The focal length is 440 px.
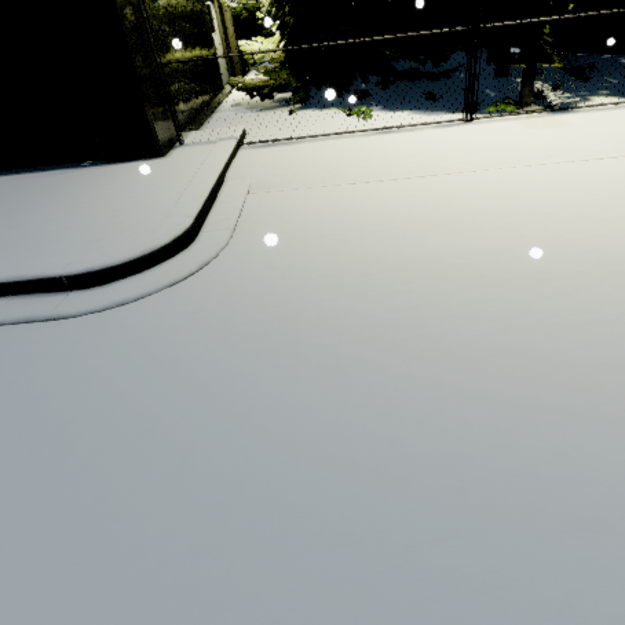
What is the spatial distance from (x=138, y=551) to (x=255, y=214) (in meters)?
4.23

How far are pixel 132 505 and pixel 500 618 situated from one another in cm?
198

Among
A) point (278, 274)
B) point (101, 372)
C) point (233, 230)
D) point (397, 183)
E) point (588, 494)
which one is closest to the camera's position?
point (588, 494)

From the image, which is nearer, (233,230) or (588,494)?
(588,494)

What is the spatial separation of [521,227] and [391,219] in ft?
4.66

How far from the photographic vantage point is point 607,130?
6540 millimetres

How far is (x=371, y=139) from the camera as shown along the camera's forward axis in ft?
24.6

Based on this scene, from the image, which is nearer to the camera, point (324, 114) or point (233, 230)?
point (233, 230)

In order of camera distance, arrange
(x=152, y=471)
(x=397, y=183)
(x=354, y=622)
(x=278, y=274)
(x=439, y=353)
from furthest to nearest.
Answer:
(x=397, y=183) > (x=278, y=274) > (x=439, y=353) > (x=152, y=471) > (x=354, y=622)

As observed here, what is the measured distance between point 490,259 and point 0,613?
4.28 m

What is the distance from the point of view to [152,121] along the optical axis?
7.13 m

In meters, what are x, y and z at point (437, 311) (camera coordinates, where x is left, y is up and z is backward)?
(-1.05, 0.01, -3.64)

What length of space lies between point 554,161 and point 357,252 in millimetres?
3660

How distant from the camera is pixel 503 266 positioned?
4.08 metres

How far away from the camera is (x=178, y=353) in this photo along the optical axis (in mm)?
3657

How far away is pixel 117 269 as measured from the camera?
4529 mm

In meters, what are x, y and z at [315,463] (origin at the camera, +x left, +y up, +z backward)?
(-0.02, -0.89, -2.64)

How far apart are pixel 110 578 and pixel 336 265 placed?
10.2 feet

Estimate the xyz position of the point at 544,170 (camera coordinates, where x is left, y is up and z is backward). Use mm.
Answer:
(-3160, 1945, -5821)

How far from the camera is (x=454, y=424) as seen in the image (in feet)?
8.97

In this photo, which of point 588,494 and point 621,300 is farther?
point 621,300

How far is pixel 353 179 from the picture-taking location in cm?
638

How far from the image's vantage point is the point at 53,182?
6987 mm
